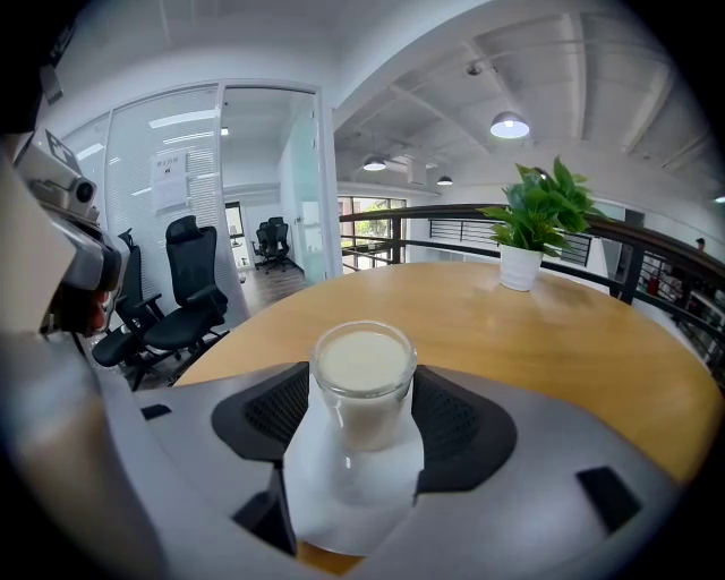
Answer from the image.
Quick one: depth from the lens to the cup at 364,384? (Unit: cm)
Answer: 7.5 cm
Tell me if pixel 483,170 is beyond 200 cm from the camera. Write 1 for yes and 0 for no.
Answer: 1
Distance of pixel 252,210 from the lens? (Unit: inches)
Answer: 147.9 in
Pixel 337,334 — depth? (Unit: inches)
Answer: 3.9 in
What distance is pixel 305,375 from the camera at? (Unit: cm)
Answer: 8.4 cm
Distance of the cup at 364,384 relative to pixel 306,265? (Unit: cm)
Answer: 264.3 cm
